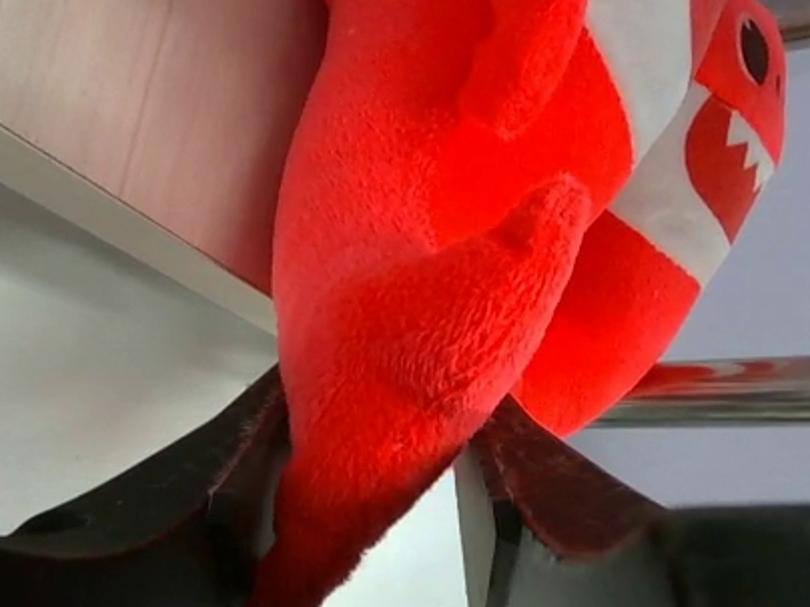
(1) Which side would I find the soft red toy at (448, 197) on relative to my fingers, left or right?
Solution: Right.
